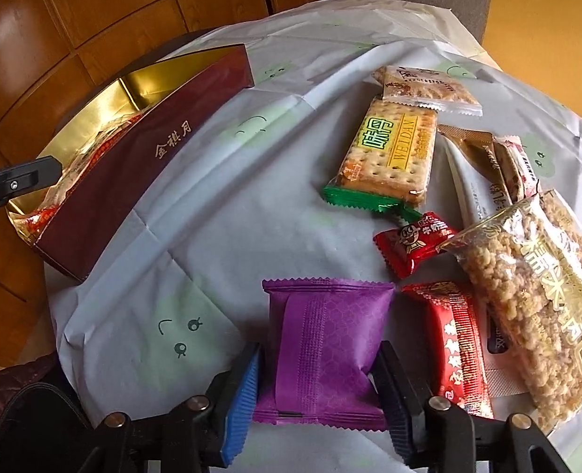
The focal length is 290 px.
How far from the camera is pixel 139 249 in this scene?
183 mm

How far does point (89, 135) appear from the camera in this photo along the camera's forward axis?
14.19 inches

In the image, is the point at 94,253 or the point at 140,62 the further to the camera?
the point at 140,62

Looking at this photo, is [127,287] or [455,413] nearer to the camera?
[455,413]

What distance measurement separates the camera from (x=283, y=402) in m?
0.089

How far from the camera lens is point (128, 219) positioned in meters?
0.202

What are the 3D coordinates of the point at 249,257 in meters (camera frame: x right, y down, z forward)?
(-0.022, 0.011, 0.156)

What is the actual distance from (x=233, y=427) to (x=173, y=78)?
1.372 feet

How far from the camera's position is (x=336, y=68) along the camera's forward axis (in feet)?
0.847

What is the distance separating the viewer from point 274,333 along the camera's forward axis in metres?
0.100

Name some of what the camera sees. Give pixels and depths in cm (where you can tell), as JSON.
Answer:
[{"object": "cracker pack", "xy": [385, 155], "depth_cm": 15.9}, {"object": "red candy", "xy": [413, 244], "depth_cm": 13.0}, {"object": "red packet", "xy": [460, 347], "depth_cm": 9.6}, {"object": "rice-crisp bag", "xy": [549, 300], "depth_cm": 8.6}, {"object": "dark bag", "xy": [19, 436]}, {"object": "purple snack packet", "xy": [329, 342], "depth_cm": 9.3}]

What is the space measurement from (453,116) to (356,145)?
0.367ft

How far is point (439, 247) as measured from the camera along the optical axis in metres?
0.121

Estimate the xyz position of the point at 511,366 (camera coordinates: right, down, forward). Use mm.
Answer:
(103, 58, 95)

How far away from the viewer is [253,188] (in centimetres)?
18.5

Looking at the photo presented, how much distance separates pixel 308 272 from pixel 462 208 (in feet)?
0.312

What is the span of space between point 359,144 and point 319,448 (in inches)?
6.42
